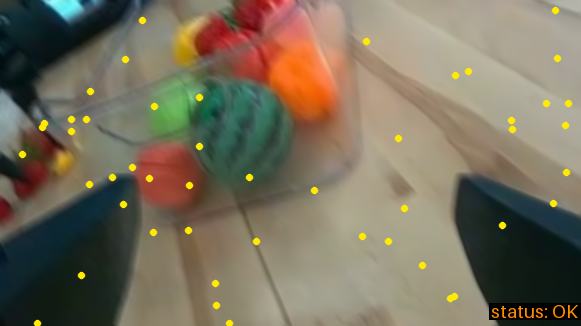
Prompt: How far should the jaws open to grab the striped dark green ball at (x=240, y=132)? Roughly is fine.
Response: Around 58 millimetres across.

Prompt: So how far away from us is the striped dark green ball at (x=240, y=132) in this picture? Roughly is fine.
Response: Depth: 287 millimetres.

